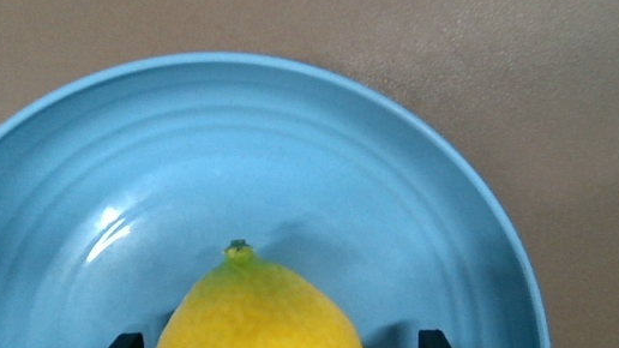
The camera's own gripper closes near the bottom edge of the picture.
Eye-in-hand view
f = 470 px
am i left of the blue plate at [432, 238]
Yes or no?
yes
